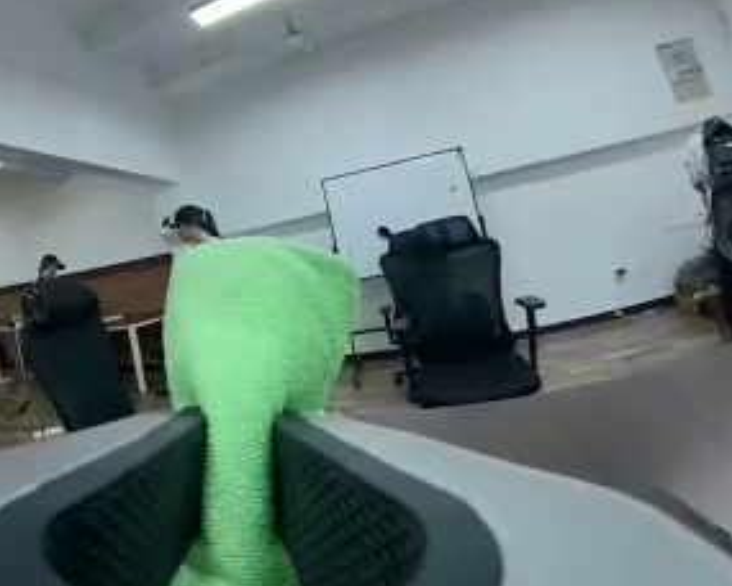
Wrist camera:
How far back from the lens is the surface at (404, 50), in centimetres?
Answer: In this image, the depth of the surface at (404, 50) is roughly 314.8 cm.
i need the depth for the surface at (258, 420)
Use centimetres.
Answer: The estimated depth of the surface at (258, 420) from the camera is 10.3 cm.
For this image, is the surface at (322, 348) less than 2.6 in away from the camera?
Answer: No
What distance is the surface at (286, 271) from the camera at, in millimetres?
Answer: The distance from the camera to the surface at (286, 271) is 126 mm.
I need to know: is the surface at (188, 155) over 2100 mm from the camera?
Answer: Yes
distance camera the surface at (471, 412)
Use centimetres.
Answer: From where the picture was taken, the surface at (471, 412) is about 72.1 cm away.
